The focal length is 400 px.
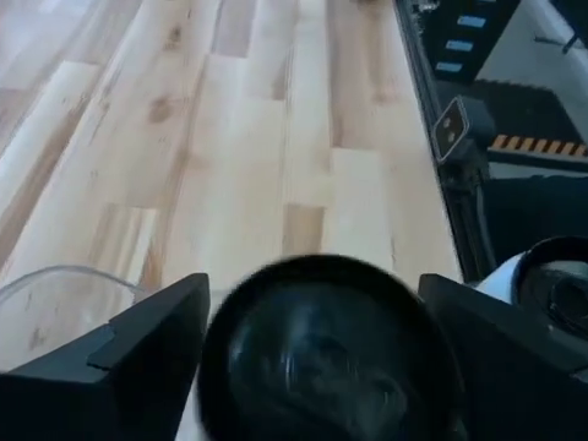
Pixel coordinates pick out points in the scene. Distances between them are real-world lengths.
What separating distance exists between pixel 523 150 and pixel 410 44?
1663 mm

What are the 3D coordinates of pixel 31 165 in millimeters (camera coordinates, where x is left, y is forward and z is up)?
(207, 305, 43)

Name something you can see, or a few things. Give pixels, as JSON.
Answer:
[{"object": "dark-topped soda can", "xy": [330, 357]}]

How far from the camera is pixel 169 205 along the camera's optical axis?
30.1 cm

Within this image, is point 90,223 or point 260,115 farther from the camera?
point 260,115

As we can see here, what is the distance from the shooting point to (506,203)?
340mm

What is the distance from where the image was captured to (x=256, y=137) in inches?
14.01

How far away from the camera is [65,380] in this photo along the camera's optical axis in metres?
0.047

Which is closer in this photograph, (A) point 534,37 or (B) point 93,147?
(B) point 93,147

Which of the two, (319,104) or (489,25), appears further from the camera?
(489,25)

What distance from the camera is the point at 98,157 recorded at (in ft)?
1.047

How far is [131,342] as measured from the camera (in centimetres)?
6.5

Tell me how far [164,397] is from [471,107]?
0.330 meters

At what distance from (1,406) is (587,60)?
3.143 m

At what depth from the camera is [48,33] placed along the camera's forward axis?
16.01 inches

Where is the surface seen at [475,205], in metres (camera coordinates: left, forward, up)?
(-0.151, 0.332, 0.013)

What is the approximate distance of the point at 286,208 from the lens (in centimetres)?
31.3

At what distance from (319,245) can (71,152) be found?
8.45 inches
